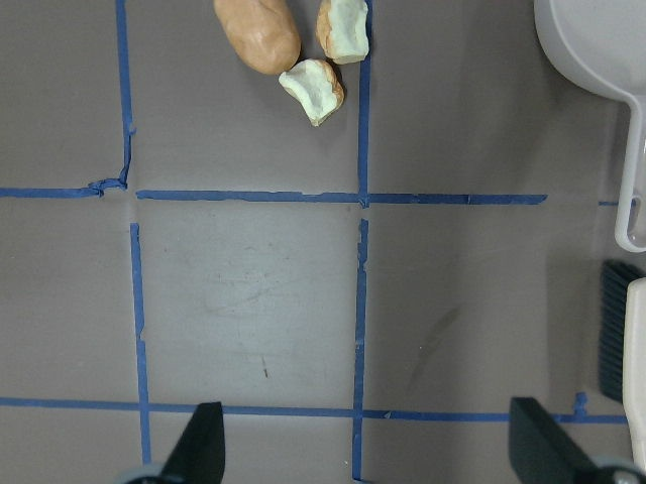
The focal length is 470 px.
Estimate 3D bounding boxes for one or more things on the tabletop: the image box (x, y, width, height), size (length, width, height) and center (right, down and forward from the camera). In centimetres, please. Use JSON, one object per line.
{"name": "bread piece", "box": [279, 59, 65, 67], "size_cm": [5.5, 4.5, 4.0], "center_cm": [-0.6, -14.4, 44.4]}

